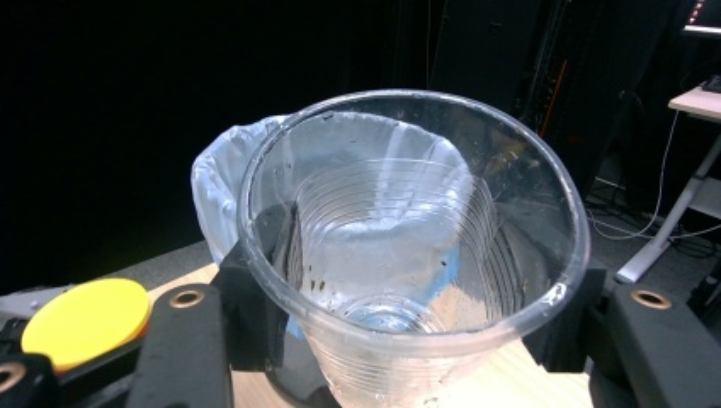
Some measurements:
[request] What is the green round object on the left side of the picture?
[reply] It's yellow, not green; it looks like a flat disc or lid.
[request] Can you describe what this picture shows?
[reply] A gripper with black fingers holds a clear plastic cup above a light wooden surface, with a bin lined with a pale plastic bag behind it and a dark background.
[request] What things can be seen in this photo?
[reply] A clear plastic cup, black gripper fingers, a bin with a pale plastic liner, a round yellow object, a wooden surface, and a desk with cables on the right.
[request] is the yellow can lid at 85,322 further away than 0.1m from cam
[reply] Yes
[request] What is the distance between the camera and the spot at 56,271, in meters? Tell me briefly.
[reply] Close to 1.15m.
